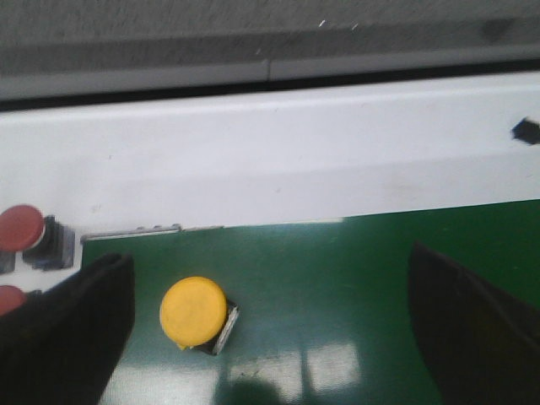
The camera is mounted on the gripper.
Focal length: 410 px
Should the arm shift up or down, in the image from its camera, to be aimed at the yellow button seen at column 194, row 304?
down
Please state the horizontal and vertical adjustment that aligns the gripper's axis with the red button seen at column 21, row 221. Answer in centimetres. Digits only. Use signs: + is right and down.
-19.1, 6.9
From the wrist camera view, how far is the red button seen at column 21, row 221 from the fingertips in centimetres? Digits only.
28.6
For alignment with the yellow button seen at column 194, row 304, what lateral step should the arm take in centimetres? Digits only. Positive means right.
-4.2
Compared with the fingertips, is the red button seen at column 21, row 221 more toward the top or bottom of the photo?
top
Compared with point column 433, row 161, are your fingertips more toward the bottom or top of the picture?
bottom
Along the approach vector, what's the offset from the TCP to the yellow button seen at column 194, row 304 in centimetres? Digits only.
10.5
